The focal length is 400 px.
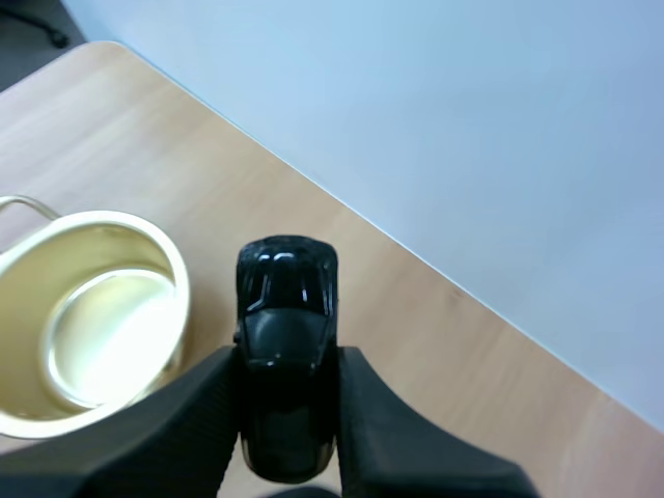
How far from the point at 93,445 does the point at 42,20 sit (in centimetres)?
197.7

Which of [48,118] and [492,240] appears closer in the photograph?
[492,240]

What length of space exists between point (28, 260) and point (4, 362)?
0.077 m

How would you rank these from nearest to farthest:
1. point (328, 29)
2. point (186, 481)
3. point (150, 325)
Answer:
point (186, 481), point (328, 29), point (150, 325)

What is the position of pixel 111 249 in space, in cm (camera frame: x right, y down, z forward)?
(-19.0, -0.3, 34.0)

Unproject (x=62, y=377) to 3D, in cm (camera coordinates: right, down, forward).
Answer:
(-22.2, 10.1, 32.5)

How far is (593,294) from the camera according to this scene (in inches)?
9.38

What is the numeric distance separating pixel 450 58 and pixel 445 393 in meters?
0.249

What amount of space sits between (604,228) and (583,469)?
208mm

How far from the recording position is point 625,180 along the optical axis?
17.2 centimetres

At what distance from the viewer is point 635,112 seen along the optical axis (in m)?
0.150

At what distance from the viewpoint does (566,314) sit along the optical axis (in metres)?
0.272

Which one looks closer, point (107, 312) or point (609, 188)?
point (609, 188)

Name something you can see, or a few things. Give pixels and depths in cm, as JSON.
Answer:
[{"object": "glossy black car", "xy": [286, 342], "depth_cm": 10.1}]

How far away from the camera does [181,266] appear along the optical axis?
30.5 cm

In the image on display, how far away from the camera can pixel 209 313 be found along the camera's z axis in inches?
14.15

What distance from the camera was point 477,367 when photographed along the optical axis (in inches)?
13.09

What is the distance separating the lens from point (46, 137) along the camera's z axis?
45.7cm
